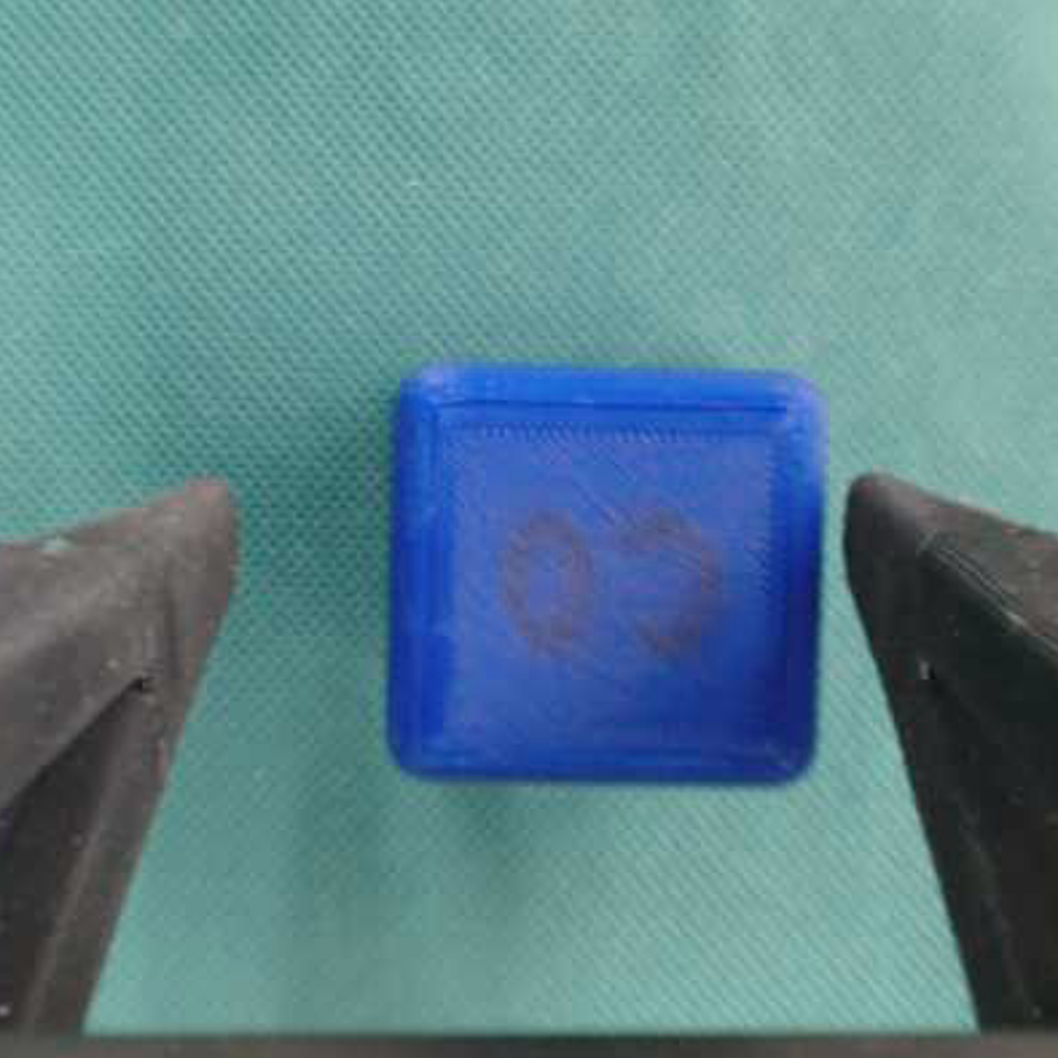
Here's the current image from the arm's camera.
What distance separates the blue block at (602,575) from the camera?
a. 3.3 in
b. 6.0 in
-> b
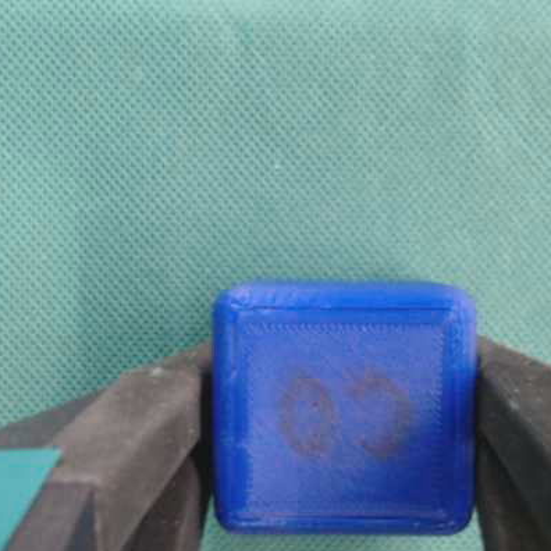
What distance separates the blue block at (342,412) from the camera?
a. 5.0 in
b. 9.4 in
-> a
